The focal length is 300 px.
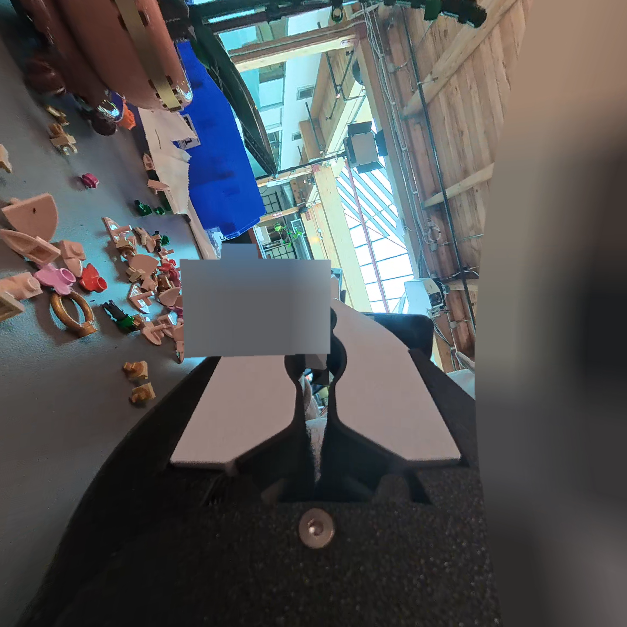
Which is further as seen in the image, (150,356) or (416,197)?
(416,197)

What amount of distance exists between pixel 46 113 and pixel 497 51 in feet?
13.347

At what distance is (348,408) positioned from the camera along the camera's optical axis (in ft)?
0.245

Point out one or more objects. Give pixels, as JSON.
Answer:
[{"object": "gold ring", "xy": [72, 310]}]

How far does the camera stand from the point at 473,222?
378.5cm

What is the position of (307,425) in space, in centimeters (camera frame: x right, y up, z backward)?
(-0.5, -11.2, -29.5)

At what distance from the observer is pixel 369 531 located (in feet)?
0.157

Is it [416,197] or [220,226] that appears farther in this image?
[416,197]

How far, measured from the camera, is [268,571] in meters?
0.044

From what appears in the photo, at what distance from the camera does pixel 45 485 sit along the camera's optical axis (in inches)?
3.43

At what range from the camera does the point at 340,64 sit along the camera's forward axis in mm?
5021

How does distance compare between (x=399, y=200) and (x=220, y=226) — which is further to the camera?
(x=399, y=200)

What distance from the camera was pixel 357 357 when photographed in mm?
92

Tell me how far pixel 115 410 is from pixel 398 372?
4.79 inches

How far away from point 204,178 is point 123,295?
34.0 cm

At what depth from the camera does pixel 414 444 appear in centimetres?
6.6

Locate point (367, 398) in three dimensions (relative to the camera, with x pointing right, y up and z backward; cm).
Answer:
(1.4, -2.2, -7.8)

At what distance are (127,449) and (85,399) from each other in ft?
0.219
